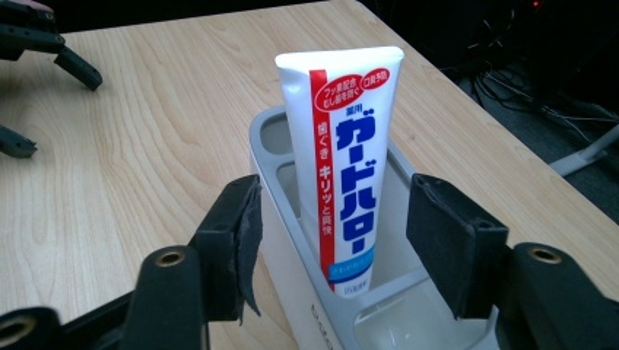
1. Are the camera and the white toothpaste tube at (343, 175) less than 18 cm apart? (yes/no)
Yes
2. Is point (518, 203) nearer to the camera than point (78, 257), or the other way round? Answer in a sentence.
Point (78, 257) is closer.
3. Find the distance between point (432, 113) and the camera. In cm, please. Tell me briefly.
About 38.8 cm from the camera.
4. What's the camera's distance to point (483, 162) (cm)? Tell me briefly.
35.1 cm from the camera.
5. Is point (462, 108) at less than 20 cm from the camera? (yes/no)
No
6. the depth at point (243, 70) (cm)? Answer in a sentence.
Point (243, 70) sits about 38.1 cm away.
7. Distance of point (297, 63) from camera < 20 cm? (yes/no)
Yes
